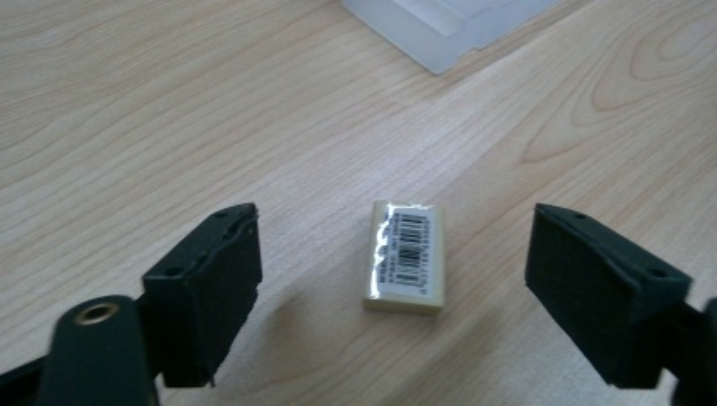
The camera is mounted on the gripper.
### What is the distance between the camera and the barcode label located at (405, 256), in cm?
11.1

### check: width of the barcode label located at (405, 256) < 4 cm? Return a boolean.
True

